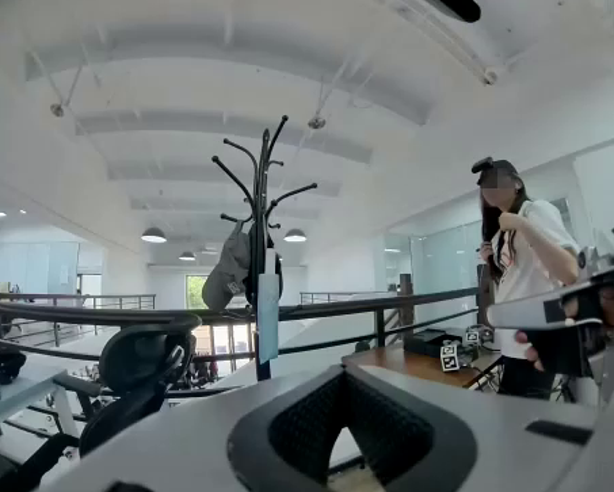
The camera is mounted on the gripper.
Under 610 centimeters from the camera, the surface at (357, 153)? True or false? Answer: True
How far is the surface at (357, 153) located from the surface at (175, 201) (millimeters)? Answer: 4280 millimeters
